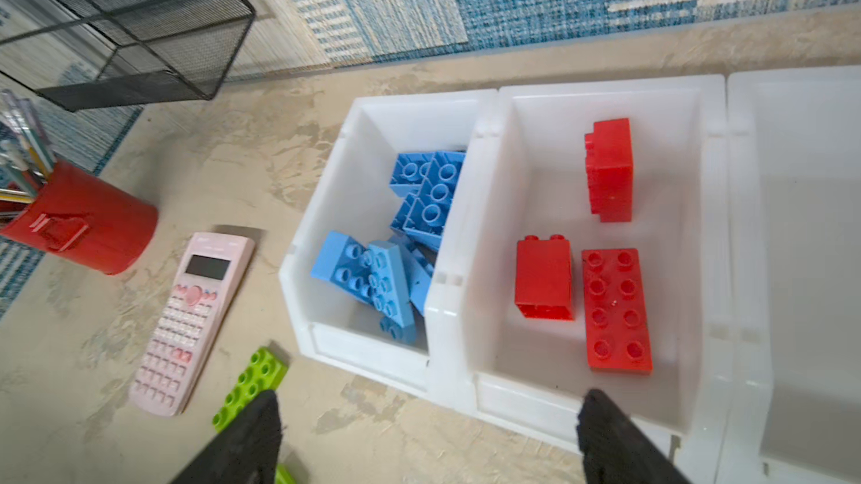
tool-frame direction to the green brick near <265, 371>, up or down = down
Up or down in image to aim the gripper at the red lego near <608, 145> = up
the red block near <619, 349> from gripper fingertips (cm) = 16
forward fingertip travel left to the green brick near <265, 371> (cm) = 16
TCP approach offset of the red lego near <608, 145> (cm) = 15
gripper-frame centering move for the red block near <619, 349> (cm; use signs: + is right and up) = [+10, -8]
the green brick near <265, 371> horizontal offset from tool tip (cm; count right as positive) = -13
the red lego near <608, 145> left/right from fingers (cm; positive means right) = +10
